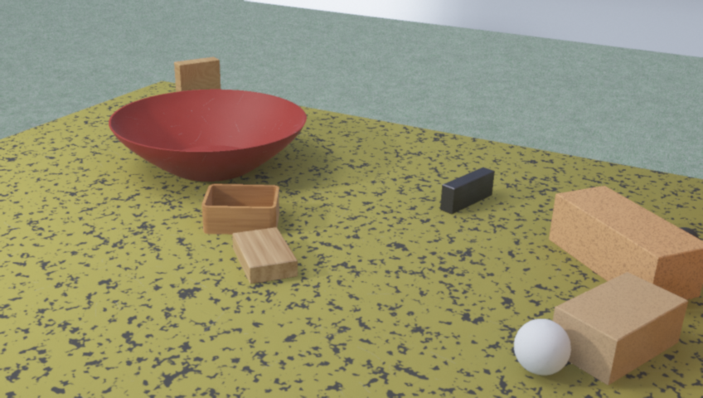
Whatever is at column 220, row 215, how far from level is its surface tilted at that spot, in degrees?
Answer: approximately 90°
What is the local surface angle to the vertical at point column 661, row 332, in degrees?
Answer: approximately 0°
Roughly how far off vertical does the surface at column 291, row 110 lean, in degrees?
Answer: approximately 32°
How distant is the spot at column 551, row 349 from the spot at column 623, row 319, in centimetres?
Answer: approximately 6 cm
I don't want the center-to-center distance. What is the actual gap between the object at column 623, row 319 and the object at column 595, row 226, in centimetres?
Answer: approximately 2 cm
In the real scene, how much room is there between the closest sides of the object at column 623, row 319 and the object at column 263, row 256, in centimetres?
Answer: approximately 22 cm
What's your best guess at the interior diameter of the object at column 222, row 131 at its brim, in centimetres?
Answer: approximately 22 cm
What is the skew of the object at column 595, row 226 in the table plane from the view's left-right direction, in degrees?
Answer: approximately 67°
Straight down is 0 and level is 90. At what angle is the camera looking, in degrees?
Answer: approximately 66°
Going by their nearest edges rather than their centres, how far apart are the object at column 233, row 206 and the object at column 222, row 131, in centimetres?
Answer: approximately 3 cm
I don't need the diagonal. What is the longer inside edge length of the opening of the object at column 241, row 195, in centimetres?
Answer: approximately 7 cm
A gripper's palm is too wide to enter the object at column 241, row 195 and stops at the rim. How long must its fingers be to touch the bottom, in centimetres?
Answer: approximately 3 cm
